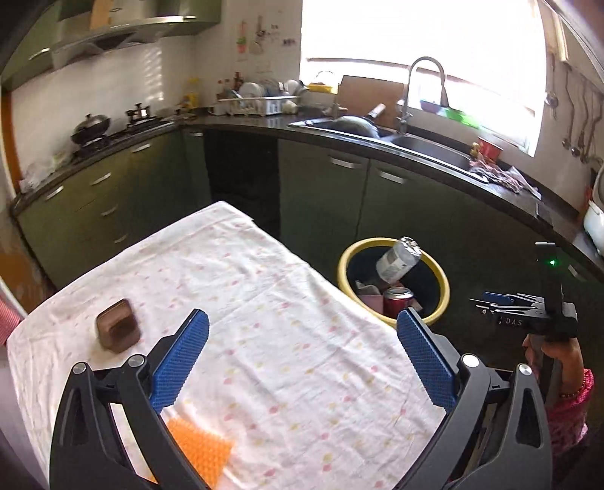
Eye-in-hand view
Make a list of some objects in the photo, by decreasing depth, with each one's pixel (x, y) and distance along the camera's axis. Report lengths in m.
- white dish rack: [263, 106], 1.101 m
- wooden cutting board: [360, 95], 1.015 m
- silver faucet: [403, 120], 0.854 m
- yellow rimmed trash bin: [429, 283], 0.446 m
- clear plastic bottle: [396, 262], 0.438 m
- red soda can: [396, 299], 0.419 m
- brown plastic container: [118, 329], 0.223 m

